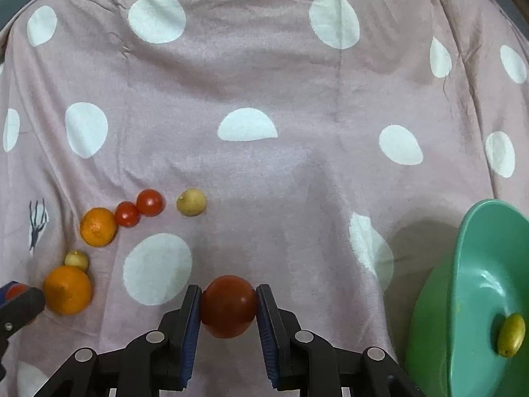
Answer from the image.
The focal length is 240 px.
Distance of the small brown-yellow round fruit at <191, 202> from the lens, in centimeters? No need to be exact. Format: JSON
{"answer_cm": 22}
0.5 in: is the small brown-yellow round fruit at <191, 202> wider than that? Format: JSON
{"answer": true}
